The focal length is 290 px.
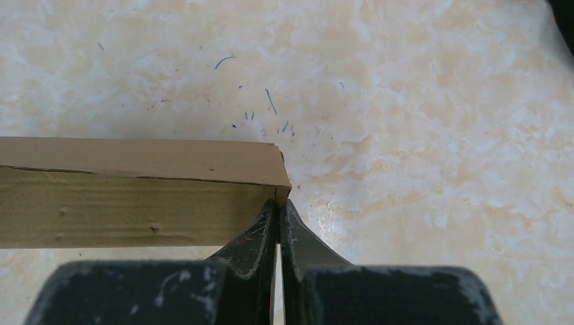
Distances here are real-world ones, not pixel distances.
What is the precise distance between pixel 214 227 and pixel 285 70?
0.163 m

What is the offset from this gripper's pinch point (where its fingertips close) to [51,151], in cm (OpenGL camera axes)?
(-11.8, 2.7, -0.1)

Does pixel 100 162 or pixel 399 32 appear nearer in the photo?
pixel 100 162

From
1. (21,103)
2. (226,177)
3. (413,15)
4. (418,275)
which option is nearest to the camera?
(418,275)

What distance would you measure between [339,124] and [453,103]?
11.4 cm

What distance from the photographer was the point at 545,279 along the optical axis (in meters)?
0.269

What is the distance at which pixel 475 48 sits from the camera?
283mm

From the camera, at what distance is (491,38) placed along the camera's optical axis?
28.6 cm

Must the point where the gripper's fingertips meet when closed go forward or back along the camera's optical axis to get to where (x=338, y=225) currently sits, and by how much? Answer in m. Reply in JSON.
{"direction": "forward", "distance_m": 0.105}

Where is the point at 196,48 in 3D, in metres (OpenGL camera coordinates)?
(-0.079, 0.102, -0.255)

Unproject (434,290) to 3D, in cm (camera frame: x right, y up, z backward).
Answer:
(1.6, -1.4, -3.2)

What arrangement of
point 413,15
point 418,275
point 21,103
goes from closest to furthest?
point 418,275 < point 21,103 < point 413,15

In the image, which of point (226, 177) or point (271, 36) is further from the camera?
point (271, 36)

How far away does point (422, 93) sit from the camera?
0.894 ft

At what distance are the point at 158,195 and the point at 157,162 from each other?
1.7 centimetres

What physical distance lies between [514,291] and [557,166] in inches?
5.00

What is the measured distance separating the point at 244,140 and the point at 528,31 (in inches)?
11.94

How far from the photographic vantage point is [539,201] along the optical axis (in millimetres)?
275

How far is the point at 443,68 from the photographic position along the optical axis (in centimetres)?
27.7

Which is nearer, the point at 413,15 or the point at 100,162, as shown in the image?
the point at 100,162

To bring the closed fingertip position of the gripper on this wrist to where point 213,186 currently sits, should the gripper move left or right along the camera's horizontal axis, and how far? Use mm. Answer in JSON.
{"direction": "left", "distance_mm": 34}

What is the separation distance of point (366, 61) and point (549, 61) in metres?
0.191

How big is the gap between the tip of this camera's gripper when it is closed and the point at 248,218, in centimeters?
1.9

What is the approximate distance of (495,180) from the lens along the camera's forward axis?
0.894 ft

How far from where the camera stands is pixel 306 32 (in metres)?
0.267

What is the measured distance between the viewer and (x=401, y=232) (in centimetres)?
25.9

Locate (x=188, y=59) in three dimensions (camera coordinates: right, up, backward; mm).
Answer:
(-86, 92, -254)
